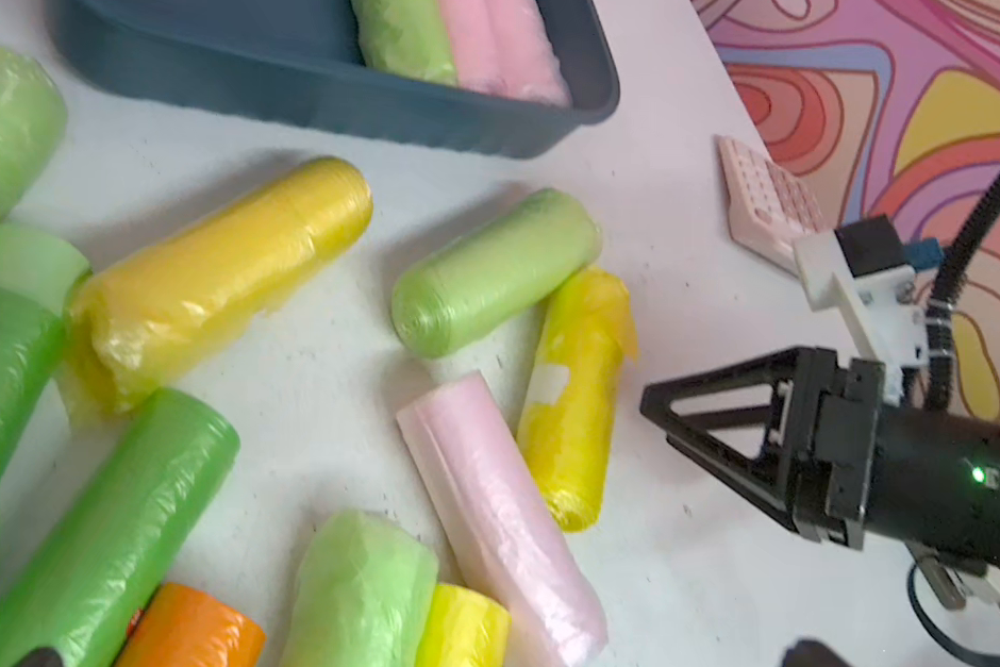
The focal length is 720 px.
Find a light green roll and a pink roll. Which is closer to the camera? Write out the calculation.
Light green roll: pixel (507, 263), depth ≈ 39.7 cm
Pink roll: pixel (507, 543), depth ≈ 32.3 cm
Compare the depths: 32.3 < 39.7
Closer to the camera: pink roll
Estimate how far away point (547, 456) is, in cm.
37.1
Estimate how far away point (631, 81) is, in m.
0.627
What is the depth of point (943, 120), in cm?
63.7
